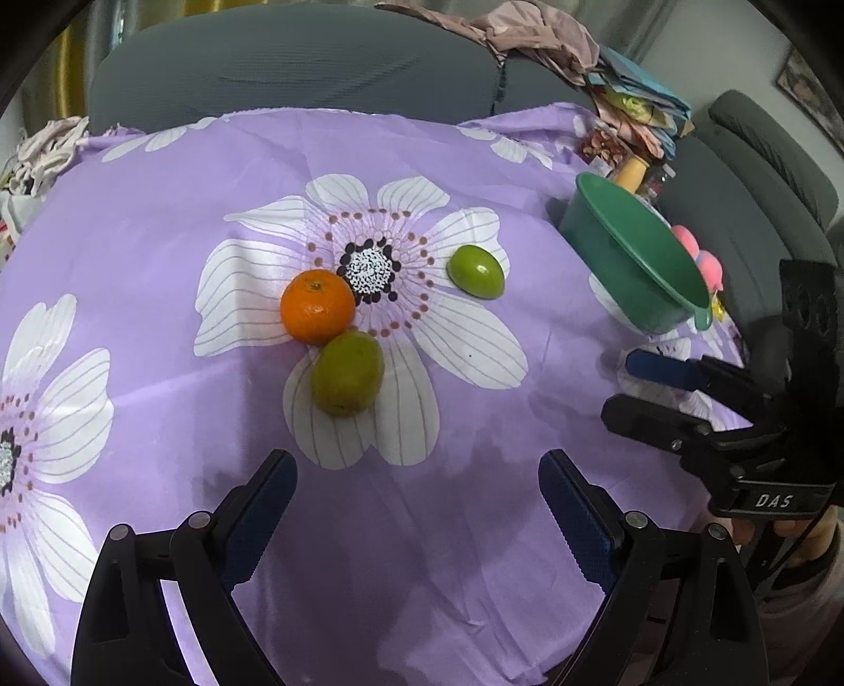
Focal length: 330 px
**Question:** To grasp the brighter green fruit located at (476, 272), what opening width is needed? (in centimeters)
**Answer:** About 4.5 centimeters.

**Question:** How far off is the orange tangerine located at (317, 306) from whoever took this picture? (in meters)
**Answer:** About 0.158 meters.

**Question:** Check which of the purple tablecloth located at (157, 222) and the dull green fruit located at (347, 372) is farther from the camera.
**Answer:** The purple tablecloth.

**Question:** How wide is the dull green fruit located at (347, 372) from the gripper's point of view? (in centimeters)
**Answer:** About 3.4 centimeters.

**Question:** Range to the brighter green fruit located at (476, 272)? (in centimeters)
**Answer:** About 21.9 centimeters.

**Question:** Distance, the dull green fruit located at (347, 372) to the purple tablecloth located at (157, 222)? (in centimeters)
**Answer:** About 21.9 centimeters.

